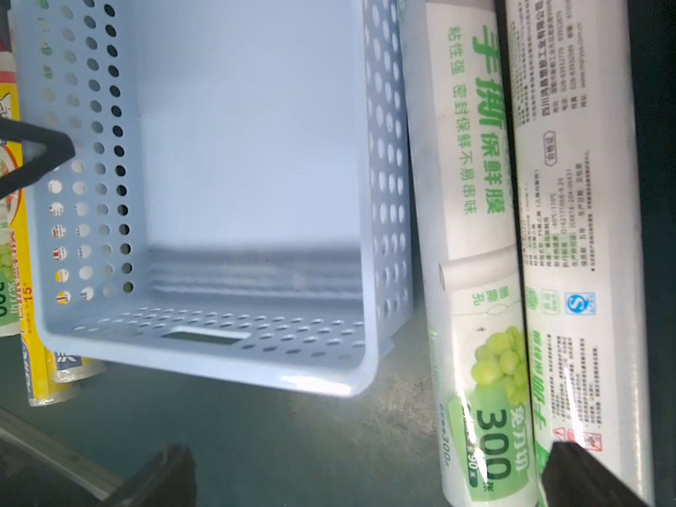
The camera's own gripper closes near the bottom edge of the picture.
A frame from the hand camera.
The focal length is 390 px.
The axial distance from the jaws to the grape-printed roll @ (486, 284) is 0.096 metres.
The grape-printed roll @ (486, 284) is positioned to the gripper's right.
